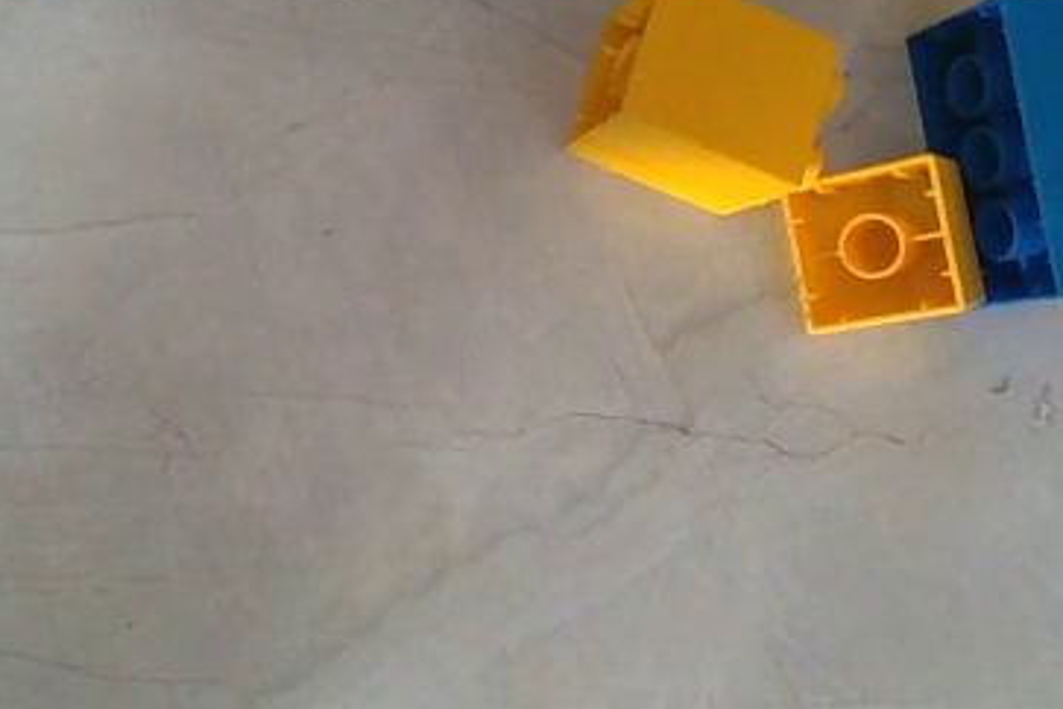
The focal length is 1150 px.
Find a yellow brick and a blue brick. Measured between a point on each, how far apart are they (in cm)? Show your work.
Yellow brick: pixel (713, 92), depth: about 21.3 cm
Blue brick: pixel (1005, 80), depth: about 24.1 cm
Gap in the image plane: about 6.8 cm
Depth gap = 24.1 - 21.3 = 2.8 cm
Distance = sqrt(gap in the image plane^2 + depth gap^2) = sqrt(6.8^2 + 2.8^2) = 7.4 cm
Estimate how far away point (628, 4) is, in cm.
22.8
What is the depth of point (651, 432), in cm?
23.5
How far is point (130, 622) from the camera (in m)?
0.203
